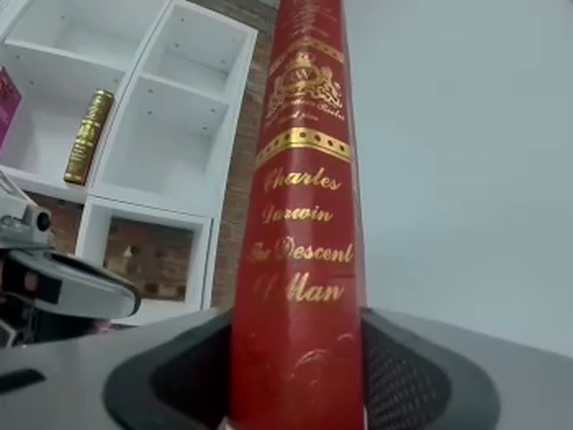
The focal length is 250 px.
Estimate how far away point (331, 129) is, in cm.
10.5
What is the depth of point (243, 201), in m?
0.935
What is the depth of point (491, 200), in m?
0.366
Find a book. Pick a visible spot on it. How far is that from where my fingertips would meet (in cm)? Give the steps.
Where the fingertips would meet: pixel (289, 309), depth ≈ 10.7 cm
Book: pixel (302, 239), depth ≈ 9.3 cm
Forward = object depth − fingertip depth = 9.3 − 10.7 = -1.4 cm
Right of the fingertips ≈ 0.6 cm
Down from the fingertips ≈ -3.5 cm
Straight-line distance = √(forward² + right² + down²) = √((-1.4)² + 0.6² + (-3.5)²) = 3.8 cm
